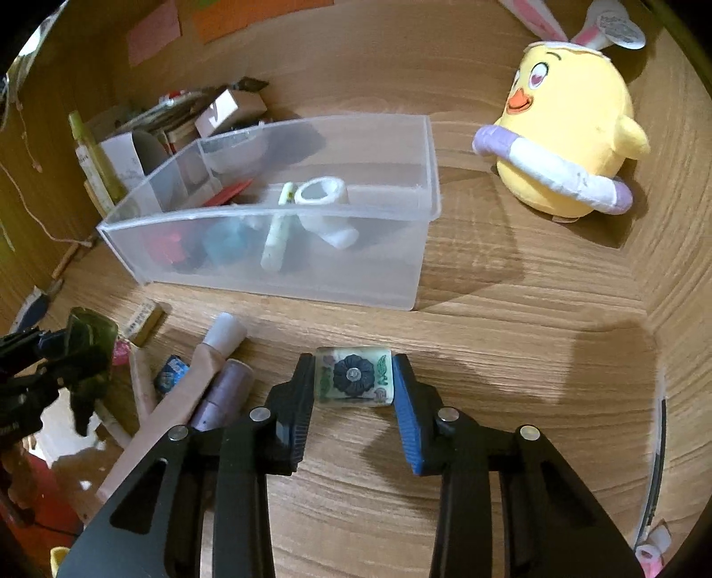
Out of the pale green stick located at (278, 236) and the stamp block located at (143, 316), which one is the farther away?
the stamp block
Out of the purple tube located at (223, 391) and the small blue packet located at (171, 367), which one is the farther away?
the small blue packet
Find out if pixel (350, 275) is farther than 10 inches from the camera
no
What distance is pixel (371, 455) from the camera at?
11.3 centimetres
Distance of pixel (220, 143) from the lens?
24.5 centimetres
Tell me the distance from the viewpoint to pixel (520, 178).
17.6 centimetres
